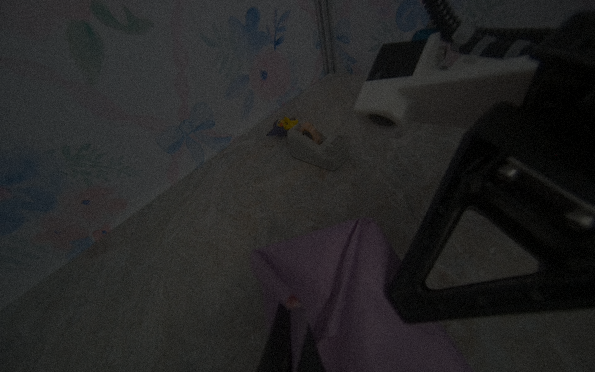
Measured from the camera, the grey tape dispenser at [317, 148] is 0.378 m away.
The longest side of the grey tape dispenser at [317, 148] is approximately 0.125 m.
